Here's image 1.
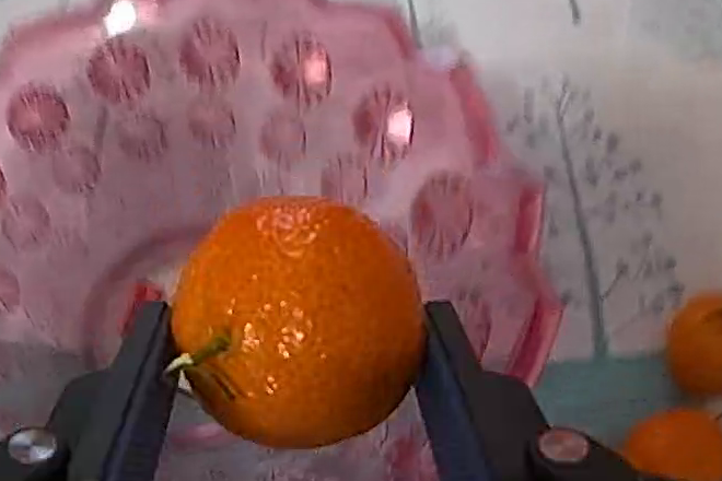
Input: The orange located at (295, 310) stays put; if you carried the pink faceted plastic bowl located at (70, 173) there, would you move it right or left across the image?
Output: right
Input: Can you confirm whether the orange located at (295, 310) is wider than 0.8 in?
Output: yes
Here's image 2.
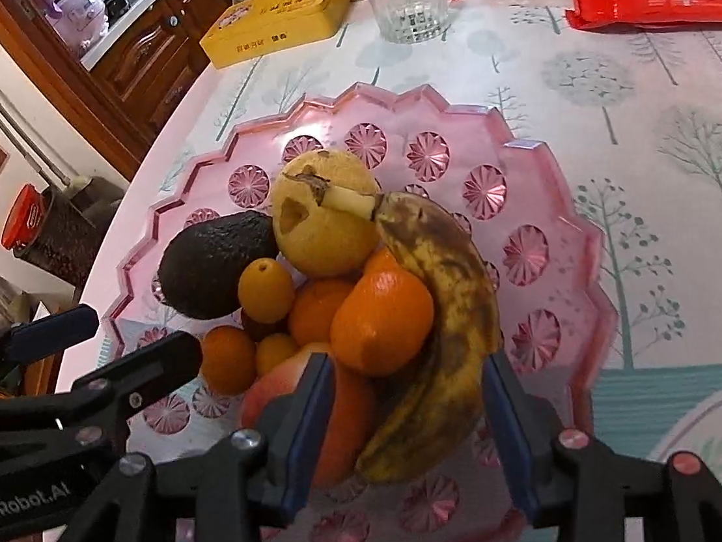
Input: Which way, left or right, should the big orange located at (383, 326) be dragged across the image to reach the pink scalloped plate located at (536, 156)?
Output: right
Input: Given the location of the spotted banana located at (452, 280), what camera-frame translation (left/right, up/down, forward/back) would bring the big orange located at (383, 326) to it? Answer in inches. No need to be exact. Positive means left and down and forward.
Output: (-1, -1, 1)
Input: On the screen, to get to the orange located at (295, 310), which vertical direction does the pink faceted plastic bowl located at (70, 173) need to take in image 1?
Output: down
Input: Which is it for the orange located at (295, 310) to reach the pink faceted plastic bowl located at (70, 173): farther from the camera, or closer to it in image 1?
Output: farther
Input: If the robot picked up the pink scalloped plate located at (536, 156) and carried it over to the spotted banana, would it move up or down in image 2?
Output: down
